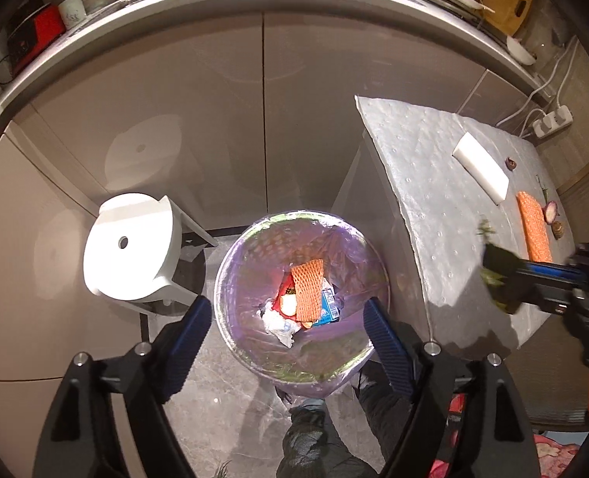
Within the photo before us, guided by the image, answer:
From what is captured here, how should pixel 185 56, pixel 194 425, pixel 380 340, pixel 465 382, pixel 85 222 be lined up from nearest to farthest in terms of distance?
pixel 465 382, pixel 380 340, pixel 185 56, pixel 85 222, pixel 194 425

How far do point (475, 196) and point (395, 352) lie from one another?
285mm

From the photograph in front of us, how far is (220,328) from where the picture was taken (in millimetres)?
328

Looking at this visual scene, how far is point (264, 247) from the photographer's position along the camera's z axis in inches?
16.27

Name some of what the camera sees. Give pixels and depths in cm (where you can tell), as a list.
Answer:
- purple liner [253, 361]: 31.1 cm
- orange foam net [308, 289]
- white plastic stool [131, 247]: 46.9 cm
- silver padded cover [426, 191]: 24.0 cm

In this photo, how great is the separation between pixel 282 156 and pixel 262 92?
192mm

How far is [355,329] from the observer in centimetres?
36.0

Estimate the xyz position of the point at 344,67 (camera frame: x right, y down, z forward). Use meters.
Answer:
(0.087, -0.288, 0.318)

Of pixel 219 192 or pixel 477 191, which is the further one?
pixel 219 192

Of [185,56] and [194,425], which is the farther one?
[194,425]

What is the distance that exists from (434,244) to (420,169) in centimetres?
9.5

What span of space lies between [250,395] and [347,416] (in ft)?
1.305

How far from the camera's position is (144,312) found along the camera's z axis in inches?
28.60

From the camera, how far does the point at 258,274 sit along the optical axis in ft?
1.414

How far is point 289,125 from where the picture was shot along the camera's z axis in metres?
0.442

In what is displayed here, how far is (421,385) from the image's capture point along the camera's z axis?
5.9 centimetres

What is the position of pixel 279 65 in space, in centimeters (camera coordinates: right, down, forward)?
(-2.1, -27.6, 30.5)

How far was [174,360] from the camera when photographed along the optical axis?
70 mm
